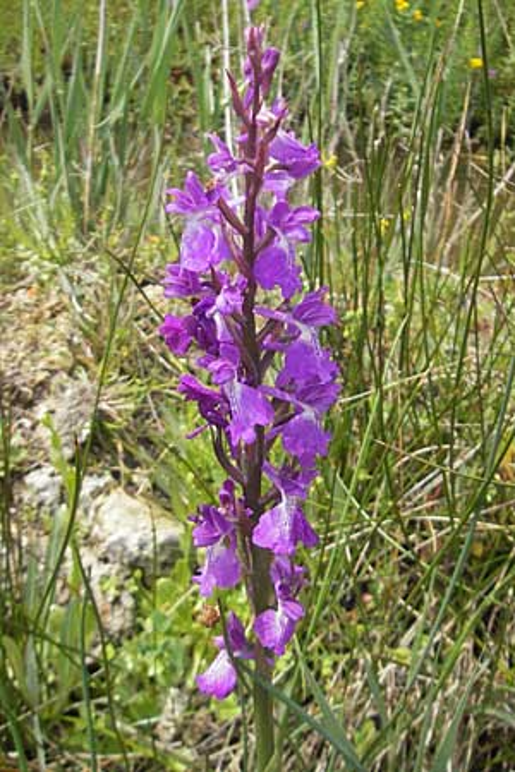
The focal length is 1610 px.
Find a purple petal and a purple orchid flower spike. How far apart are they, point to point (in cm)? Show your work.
Purple petal: at (284, 529), depth ≈ 47.7 cm
Purple orchid flower spike: at (253, 367), depth ≈ 47.5 cm
Difference in the image plane ≈ 4.9 cm
Depth difference = 47.7 − 47.5 = 0.2 cm
Straight-line distance = √(difference in the image plane² + depth difference²) = √(4.9² + 0.2²) = 4.9 cm
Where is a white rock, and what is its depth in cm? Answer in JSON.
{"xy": [134, 532], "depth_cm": 74.2}
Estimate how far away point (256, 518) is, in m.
0.492
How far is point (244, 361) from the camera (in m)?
0.474
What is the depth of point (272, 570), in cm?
50.8
